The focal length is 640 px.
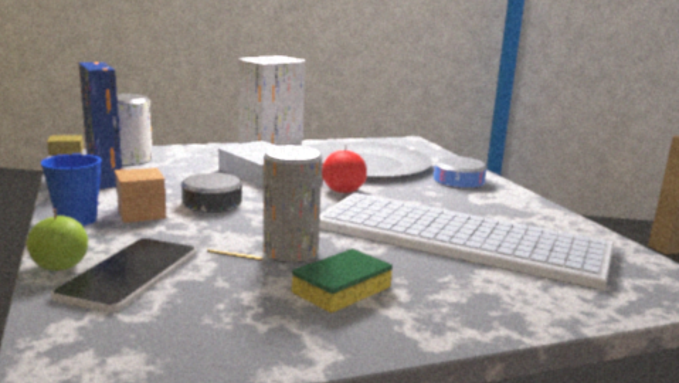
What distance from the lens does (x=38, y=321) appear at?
57.3 cm

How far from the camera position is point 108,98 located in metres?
0.915

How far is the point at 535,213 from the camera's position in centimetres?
93.5

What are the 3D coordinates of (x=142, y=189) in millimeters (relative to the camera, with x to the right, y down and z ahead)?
(-254, -2, 817)

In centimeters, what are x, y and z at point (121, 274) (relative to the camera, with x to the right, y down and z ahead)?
(-22.7, 8.6, 65.5)

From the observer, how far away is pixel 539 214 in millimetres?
930

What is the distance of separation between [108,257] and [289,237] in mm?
199

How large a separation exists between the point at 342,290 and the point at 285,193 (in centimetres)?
13.7

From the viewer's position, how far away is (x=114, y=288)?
0.624m

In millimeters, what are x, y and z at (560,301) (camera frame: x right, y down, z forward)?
(230, 115, 663)

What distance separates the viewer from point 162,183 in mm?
825

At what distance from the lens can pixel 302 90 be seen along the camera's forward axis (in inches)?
46.98

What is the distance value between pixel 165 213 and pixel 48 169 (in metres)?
0.150

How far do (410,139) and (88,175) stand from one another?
750mm

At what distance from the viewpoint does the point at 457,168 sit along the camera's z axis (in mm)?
1025

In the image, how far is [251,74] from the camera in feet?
3.744
